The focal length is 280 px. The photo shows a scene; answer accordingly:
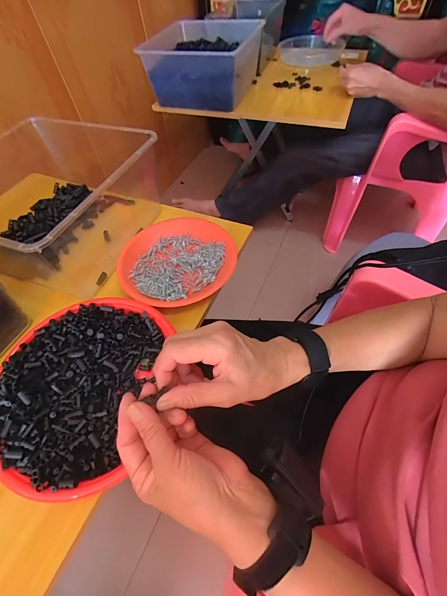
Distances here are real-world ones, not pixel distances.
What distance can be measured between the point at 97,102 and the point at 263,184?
70.3cm

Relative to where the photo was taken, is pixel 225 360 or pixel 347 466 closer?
pixel 225 360

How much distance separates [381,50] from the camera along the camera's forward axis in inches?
39.14

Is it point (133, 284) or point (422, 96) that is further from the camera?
point (422, 96)

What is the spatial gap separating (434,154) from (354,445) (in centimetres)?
91.7

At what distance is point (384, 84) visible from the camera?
74.2cm

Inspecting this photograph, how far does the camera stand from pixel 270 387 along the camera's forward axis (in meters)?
0.260

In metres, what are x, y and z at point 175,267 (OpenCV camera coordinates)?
(-0.081, -0.052, 0.471)

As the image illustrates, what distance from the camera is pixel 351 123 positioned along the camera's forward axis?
94.3 cm

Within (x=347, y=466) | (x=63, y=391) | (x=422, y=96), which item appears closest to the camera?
(x=347, y=466)

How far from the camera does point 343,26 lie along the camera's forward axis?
2.984 feet

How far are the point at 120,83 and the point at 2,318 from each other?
999 millimetres

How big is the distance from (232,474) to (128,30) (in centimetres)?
136.9

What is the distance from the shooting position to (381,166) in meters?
0.847

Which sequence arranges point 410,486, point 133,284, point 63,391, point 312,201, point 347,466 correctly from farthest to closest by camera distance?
point 312,201 → point 133,284 → point 63,391 → point 347,466 → point 410,486

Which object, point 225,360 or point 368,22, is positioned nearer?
point 225,360

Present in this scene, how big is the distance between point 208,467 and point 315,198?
1.373 m

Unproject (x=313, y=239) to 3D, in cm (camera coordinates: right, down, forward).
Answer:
(40.2, -25.8, 122.5)

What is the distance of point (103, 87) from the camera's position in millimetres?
1008

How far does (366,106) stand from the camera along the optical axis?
2.815ft

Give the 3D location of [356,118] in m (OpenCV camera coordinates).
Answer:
(0.444, -0.600, 0.919)

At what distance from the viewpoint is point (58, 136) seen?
0.563 metres

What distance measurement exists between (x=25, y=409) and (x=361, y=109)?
113.7 cm
